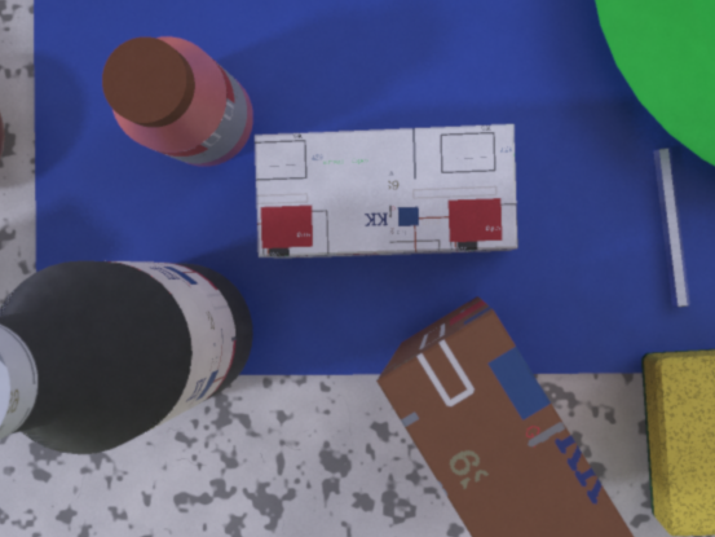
1. How far does the bottle @ [73, 359] lie from the point of view of this shot? Tell me briefly.
296 mm from the camera.
2. I want to know how far pixel [462, 86] is from the camera. Tell me briefly.
476 mm from the camera.
3. What distance separates pixel [148, 294] from the camera? Tell me briefly.
Somewhere near 344 mm.
